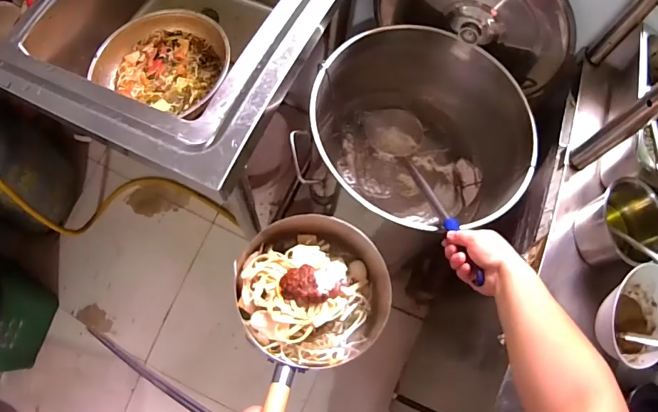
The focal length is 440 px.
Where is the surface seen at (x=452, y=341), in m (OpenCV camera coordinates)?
(0.283, 0.314, 0.956)

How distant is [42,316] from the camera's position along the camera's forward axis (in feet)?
4.173

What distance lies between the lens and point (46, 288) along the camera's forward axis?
1303 millimetres

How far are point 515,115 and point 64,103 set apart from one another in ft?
2.545

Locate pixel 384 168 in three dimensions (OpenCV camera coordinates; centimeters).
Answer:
(12.8, -8.8, 100.7)

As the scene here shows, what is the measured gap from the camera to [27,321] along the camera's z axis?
1182 millimetres

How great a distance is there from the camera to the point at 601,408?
0.991ft

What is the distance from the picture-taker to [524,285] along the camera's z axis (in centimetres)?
45.9

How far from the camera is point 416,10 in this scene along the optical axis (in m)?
0.812

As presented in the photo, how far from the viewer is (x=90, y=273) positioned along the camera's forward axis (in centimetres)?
136.3

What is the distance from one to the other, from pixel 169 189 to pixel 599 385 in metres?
1.404

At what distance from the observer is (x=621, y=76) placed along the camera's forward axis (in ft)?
2.345

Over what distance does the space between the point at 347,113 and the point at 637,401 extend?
0.835 m

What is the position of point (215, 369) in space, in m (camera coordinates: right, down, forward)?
(-0.369, 0.514, 1.300)

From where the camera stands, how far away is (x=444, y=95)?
927 mm
